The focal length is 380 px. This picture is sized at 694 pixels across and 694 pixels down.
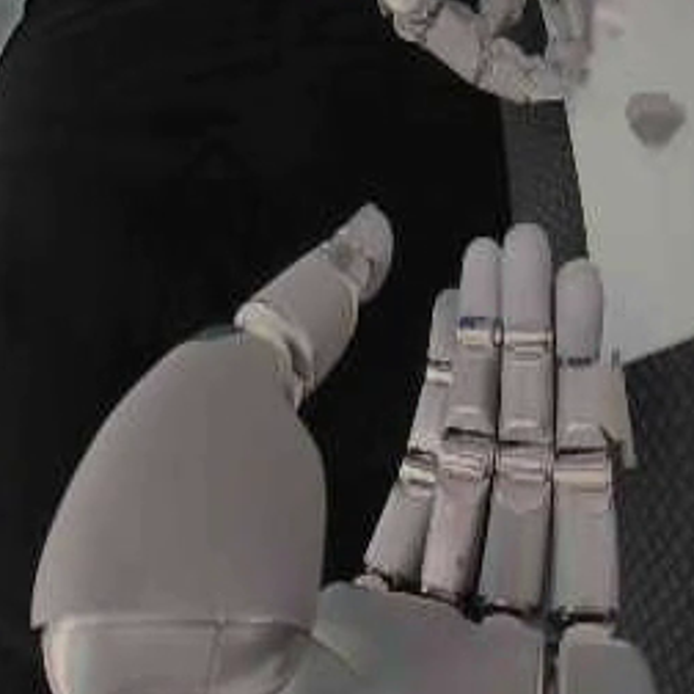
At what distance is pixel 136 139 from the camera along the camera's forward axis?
74.0cm

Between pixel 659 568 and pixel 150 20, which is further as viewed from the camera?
pixel 150 20

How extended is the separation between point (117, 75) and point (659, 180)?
116.7 cm

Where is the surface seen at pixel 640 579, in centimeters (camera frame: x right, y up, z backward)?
(14.0, -8.7, -13.1)

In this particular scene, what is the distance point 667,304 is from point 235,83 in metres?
0.881

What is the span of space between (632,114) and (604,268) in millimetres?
79

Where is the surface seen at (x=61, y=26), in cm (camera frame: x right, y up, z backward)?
(-103.1, 95.5, -93.5)

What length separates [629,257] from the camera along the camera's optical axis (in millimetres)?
156

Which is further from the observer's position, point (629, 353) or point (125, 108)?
point (125, 108)

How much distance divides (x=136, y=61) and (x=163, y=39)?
0.298 ft

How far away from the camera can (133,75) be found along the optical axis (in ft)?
2.656

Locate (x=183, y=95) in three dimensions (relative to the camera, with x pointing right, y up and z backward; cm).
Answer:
(-38.9, 48.7, -77.1)

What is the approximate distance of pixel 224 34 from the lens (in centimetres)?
81.6

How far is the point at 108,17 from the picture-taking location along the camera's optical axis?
90.4 centimetres

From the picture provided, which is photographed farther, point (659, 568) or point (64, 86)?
point (64, 86)

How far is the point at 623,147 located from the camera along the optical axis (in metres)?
0.154

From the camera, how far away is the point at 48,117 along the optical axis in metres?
0.792

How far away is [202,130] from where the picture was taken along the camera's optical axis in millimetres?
722

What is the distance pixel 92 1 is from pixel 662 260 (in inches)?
65.69

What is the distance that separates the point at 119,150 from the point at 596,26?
0.911 m

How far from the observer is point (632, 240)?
15.3 cm
